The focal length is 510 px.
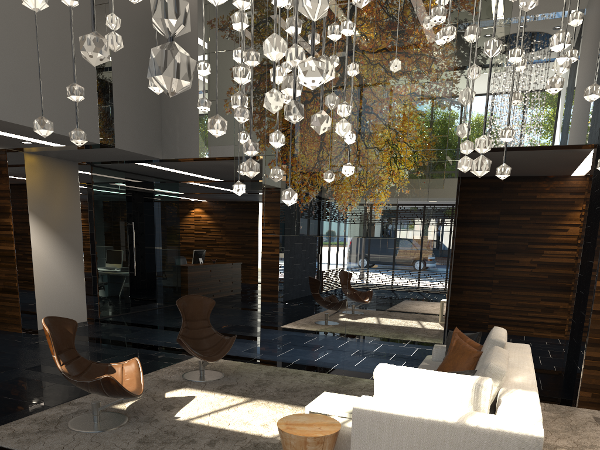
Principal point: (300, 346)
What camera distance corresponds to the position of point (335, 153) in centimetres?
612

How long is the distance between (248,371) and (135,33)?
5.24 m

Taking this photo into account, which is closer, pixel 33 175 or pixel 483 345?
pixel 483 345

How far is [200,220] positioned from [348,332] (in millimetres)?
12231

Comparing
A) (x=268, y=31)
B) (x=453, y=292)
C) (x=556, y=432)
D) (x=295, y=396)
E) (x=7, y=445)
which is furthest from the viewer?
(x=453, y=292)

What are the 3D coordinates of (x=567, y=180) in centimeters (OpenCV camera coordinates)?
(453, -281, 855)

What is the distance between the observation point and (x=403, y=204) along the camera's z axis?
6822 millimetres

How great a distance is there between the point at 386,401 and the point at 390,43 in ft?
15.1

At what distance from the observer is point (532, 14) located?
19.3 feet

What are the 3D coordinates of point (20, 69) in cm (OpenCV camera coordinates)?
(-316, -313, 571)

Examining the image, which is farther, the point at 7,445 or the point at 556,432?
the point at 556,432

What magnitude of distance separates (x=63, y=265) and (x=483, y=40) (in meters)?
7.22

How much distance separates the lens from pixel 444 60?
18.0 feet

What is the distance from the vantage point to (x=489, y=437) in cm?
270

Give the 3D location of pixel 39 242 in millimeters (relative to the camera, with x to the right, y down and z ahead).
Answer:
(-4255, -1691, 8253)

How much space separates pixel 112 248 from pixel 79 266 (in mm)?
912

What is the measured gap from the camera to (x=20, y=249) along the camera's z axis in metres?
7.95

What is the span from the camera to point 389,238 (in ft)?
22.9

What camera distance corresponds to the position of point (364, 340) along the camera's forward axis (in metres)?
7.38

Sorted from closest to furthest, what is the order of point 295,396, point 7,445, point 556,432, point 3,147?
point 7,445 < point 556,432 < point 295,396 < point 3,147

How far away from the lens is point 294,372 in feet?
20.4

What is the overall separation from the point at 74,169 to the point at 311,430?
7.84 metres

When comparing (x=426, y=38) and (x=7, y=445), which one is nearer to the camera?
(x=7, y=445)
